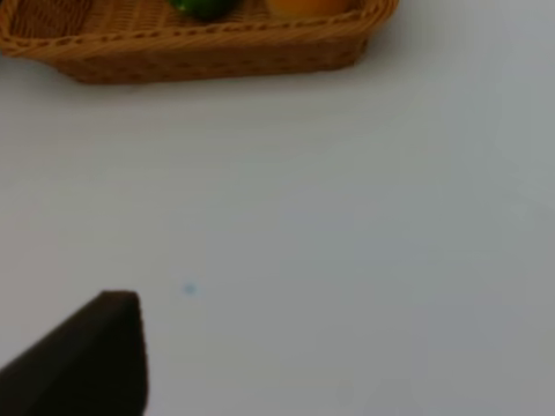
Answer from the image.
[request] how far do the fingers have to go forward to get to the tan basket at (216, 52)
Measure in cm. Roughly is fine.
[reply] 39 cm
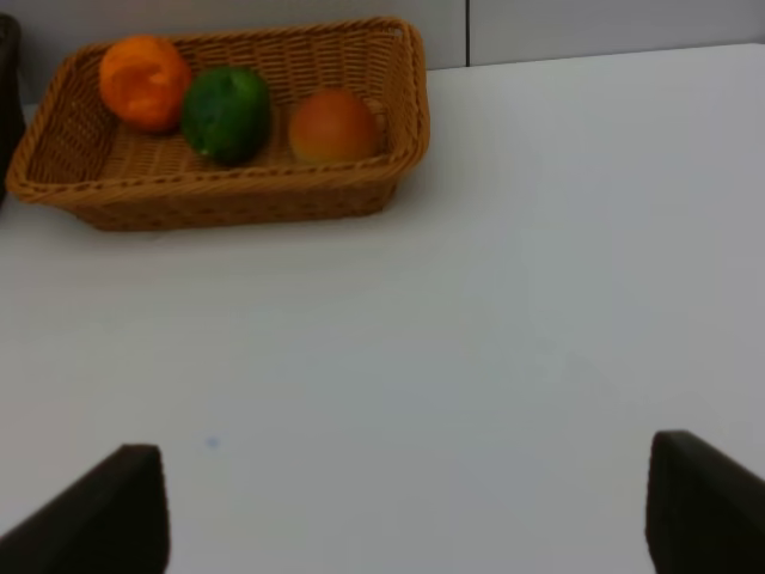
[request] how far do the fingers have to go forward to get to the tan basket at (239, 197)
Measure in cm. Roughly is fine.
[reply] 38 cm
